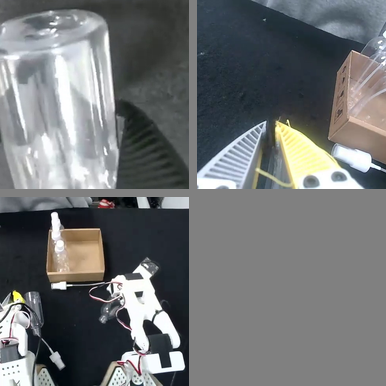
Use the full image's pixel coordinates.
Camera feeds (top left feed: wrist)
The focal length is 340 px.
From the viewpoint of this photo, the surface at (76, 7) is 126mm away.
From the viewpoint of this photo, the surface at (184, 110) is 141mm away.
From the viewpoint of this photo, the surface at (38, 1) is 127mm away.
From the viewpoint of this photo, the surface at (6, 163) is 165mm away.
